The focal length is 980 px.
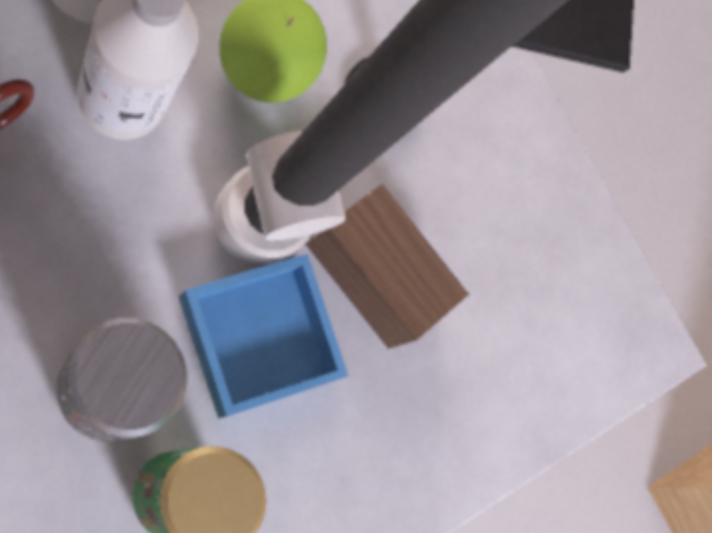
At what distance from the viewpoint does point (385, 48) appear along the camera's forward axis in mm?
462

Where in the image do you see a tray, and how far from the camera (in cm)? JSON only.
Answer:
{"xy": [262, 335], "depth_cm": 72.7}

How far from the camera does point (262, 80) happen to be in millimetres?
713

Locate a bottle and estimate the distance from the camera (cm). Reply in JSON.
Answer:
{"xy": [137, 54], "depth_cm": 60.4}

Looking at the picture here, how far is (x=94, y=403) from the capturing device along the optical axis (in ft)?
1.863

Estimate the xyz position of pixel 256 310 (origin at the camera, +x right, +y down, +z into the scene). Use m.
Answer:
(-0.074, 0.032, 0.730)

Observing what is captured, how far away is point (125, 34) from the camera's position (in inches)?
23.56

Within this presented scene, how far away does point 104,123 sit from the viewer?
698 mm

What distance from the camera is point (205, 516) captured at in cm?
56.7

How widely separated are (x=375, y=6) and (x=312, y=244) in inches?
8.31

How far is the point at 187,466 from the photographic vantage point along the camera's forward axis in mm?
569

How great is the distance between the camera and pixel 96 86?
25.76 inches

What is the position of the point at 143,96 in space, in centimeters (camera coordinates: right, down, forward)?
(-14.0, -11.3, 64.3)
